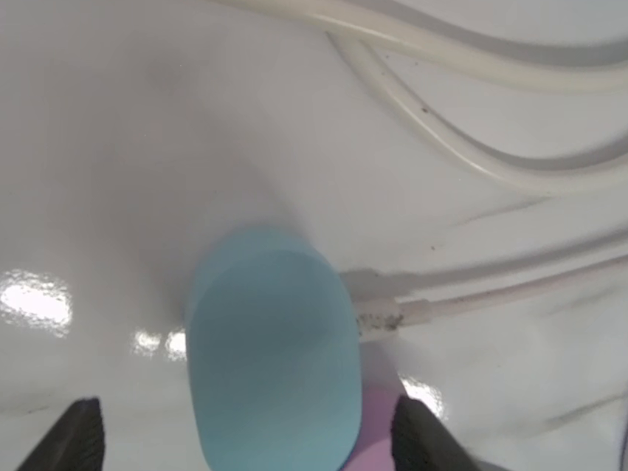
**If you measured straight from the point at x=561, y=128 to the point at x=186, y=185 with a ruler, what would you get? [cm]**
around 10.7 centimeters

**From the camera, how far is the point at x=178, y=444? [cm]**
around 14.4 centimeters

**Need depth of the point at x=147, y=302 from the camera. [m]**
around 0.130 meters

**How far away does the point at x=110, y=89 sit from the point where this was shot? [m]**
around 0.112 meters

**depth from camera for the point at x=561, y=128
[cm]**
around 15.0 centimeters

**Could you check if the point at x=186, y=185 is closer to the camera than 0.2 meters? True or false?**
true

